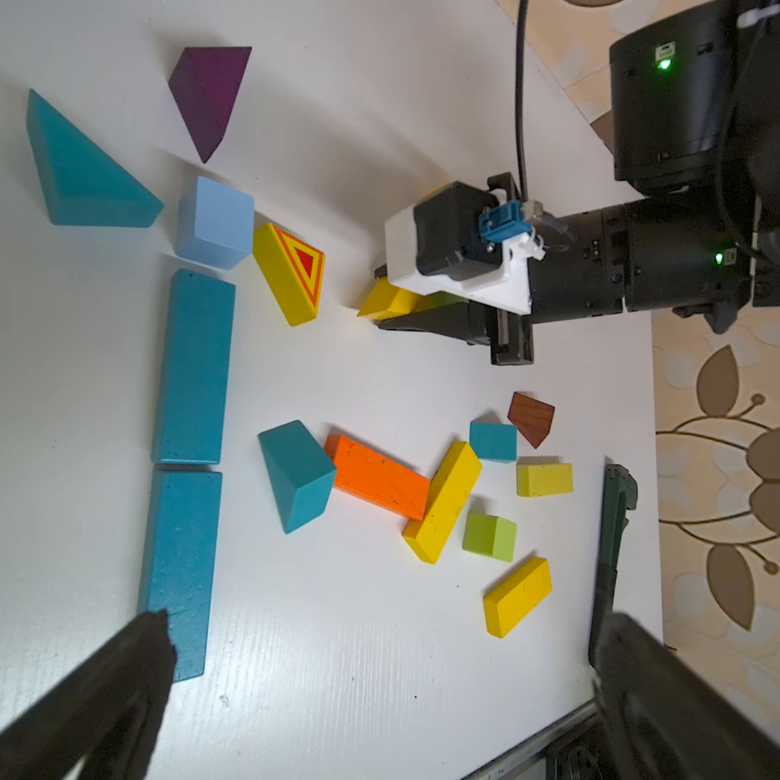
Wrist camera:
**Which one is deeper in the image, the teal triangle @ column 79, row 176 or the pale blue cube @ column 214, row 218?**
the pale blue cube

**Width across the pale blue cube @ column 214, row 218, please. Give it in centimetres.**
roughly 3.7 centimetres

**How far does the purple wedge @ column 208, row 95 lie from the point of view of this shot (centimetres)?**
roughly 21.8 centimetres

